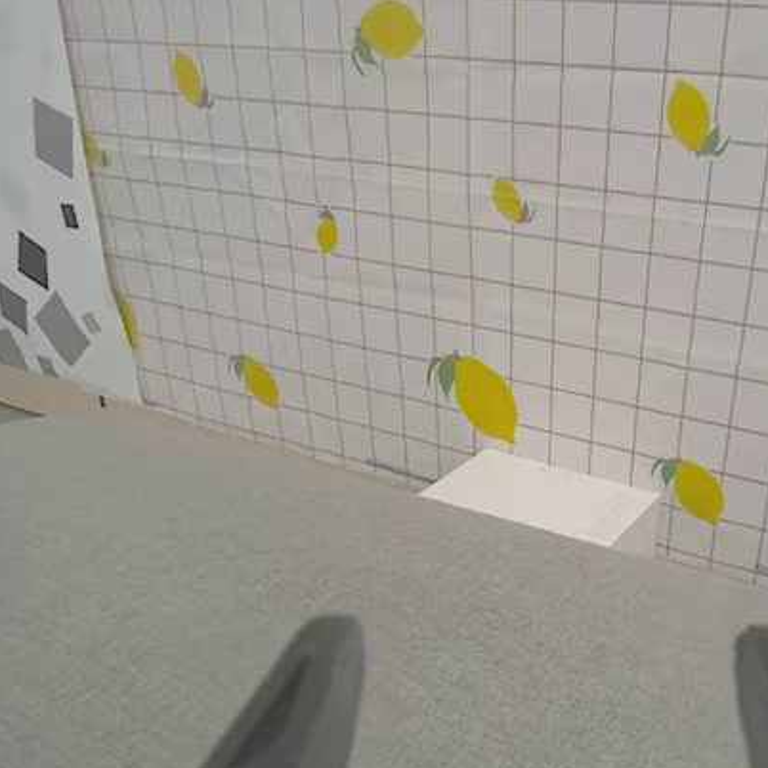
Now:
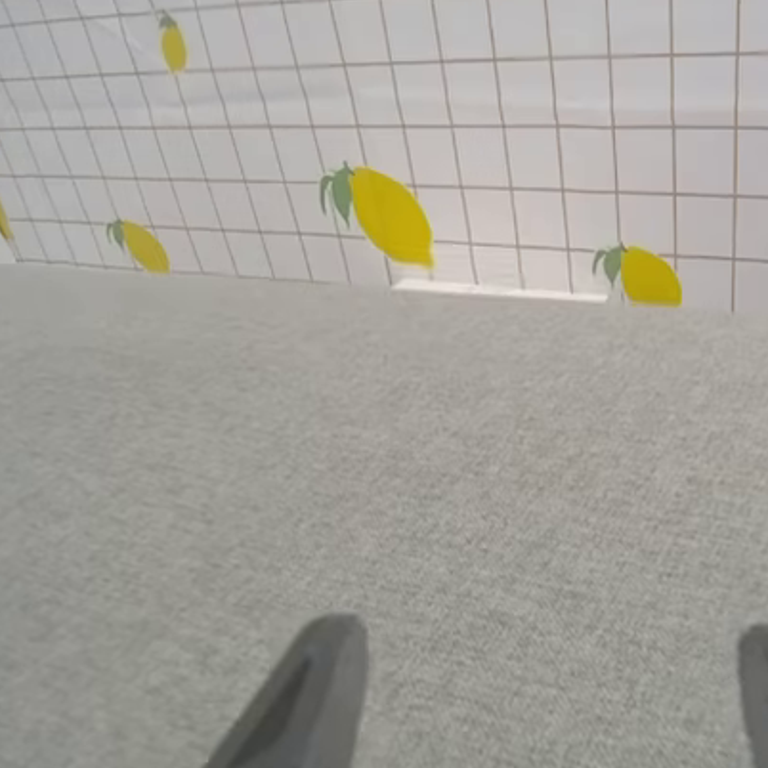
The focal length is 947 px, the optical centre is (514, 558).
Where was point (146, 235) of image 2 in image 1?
[263, 372]
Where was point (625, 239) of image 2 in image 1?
[682, 454]
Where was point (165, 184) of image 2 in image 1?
[291, 335]
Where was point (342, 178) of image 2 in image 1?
[450, 362]
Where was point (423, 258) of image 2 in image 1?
[507, 436]
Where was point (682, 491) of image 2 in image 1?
out of view
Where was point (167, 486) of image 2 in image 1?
[461, 699]
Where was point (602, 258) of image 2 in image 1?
[660, 465]
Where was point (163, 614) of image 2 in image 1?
out of view
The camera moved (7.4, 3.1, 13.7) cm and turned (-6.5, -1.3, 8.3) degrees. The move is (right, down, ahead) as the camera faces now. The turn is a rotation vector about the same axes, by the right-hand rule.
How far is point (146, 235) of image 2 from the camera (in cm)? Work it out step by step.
In image 1: (263, 372)
Lens distortion: small
With the camera's turn undone = (263, 372) rotated by (6.5, 1.3, -8.3) degrees = (247, 297)
Shift in x = 247 - 146 = 101 px
Pixels from centre = 247 - 514 = -267 px
Depth = (focal length × move right - pixels from centre × move ahead) / shift = (947 × 7.4 - (-267) × 13.7) / 101 = (7007.8 - (-3657.9)) / 101 = 10665.7 / 101 = 105.6 cm
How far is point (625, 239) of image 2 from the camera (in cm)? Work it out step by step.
In image 1: (682, 454)
Lens distortion: small
With the camera's turn undone = (682, 454) rotated by (6.5, 1.3, -8.3) degrees = (683, 318)
Shift in y = 318 - 239 = 79 px
Pixels from centre = 318 - 558 = -240 px
Depth = (focal length × move down - pixels from centre × move ahead) / shift = (947 × 3.1 - (-240) × 13.7) / 79 = (2935.7 - (-3288)) / 79 = 6223.7 / 79 = 78.8 cm
